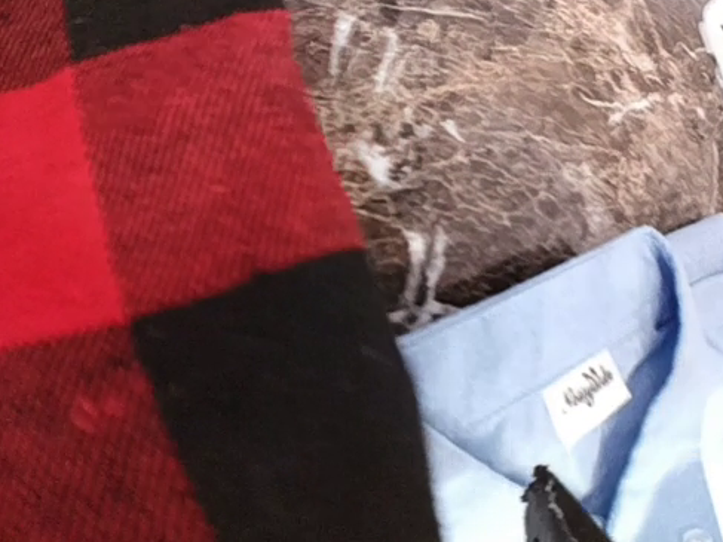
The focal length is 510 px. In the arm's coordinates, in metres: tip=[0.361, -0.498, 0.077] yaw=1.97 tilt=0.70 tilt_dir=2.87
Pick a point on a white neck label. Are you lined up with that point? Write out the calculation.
White neck label: at (591, 391)
Spot straight below the gripper: (325, 432)
Gap right in the picture ~ 0.075 m
Gap up in the picture ~ 0.008 m
Picture right, in the arm's axes = (cos(yaw), sin(yaw)) = (cos(1.97), sin(1.97)) = (-0.389, 0.921)
Picture up, in the arm's axes = (-sin(yaw), cos(yaw)) = (-0.921, -0.389)
Move = gap right * picture right + gap up * picture up = 0.075 * (-0.389, 0.921) + 0.008 * (-0.921, -0.389) = (-0.037, 0.066) m
New position = tip + move = (0.361, -0.498) + (-0.037, 0.066) = (0.324, -0.432) m
Distance to move = sqrt((-0.037)**2 + 0.066**2) = 0.076 m
Lined up (within 0.02 m)? 0.076 >= 0.02, so no
